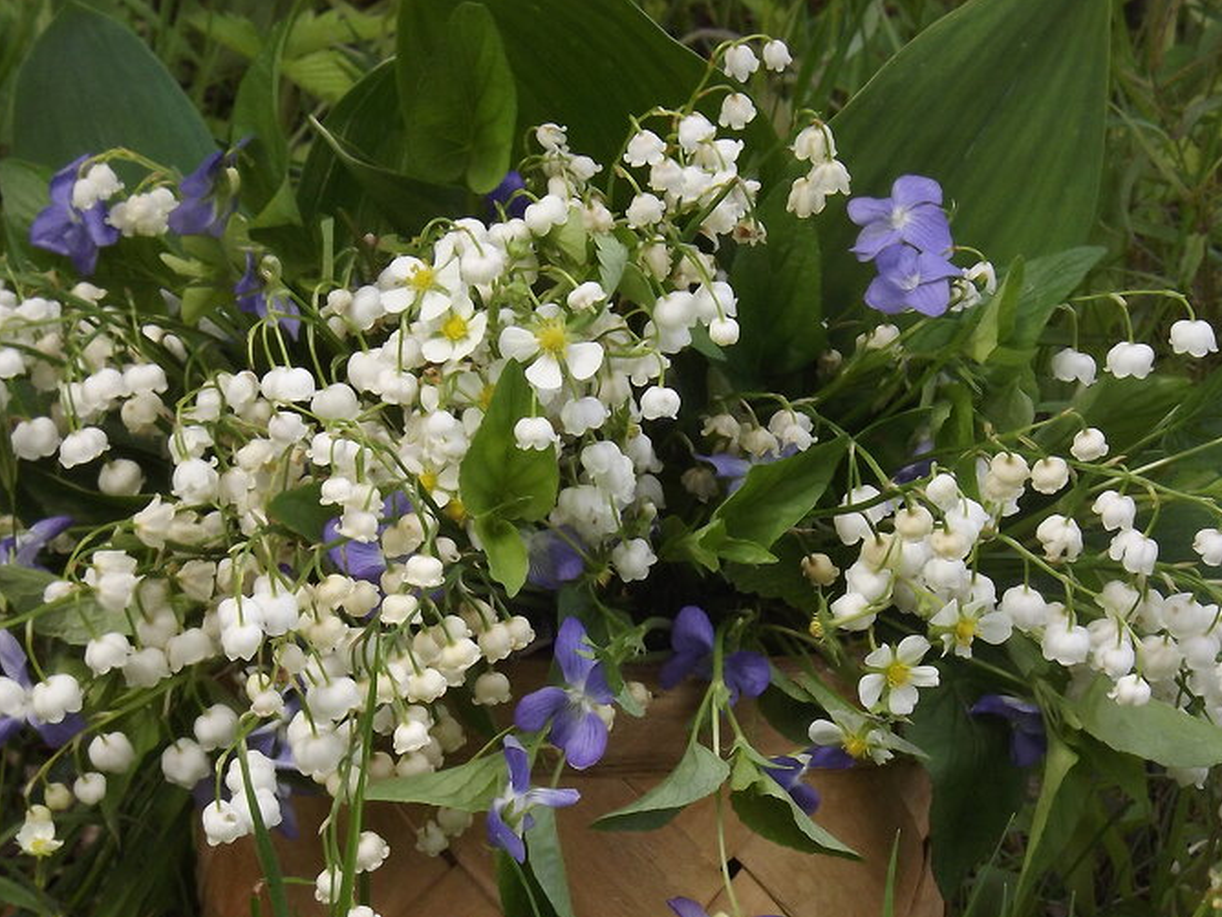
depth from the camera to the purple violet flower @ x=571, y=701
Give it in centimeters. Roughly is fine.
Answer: 48 centimetres
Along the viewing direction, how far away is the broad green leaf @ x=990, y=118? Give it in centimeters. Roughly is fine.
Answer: 54 centimetres
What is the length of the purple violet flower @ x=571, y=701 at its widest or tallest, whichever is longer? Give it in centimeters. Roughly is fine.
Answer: 2 centimetres
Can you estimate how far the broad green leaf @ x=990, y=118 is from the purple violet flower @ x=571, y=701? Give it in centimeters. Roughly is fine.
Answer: 14 centimetres
